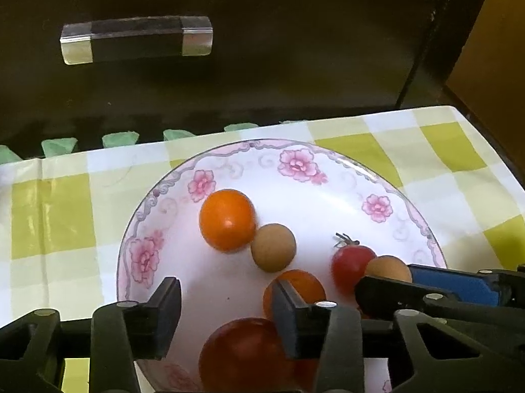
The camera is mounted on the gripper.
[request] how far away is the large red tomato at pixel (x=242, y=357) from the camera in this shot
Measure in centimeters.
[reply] around 14.1 centimeters
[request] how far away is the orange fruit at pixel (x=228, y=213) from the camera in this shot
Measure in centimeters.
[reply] around 20.1 centimeters
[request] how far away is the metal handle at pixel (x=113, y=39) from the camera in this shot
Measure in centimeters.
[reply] around 19.0 centimeters
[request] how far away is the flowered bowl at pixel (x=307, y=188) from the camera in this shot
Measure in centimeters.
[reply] around 23.5 centimeters
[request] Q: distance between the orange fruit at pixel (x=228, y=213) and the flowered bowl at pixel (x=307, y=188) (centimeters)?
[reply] around 6.2 centimeters
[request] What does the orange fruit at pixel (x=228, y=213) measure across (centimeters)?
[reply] around 3.0 centimeters
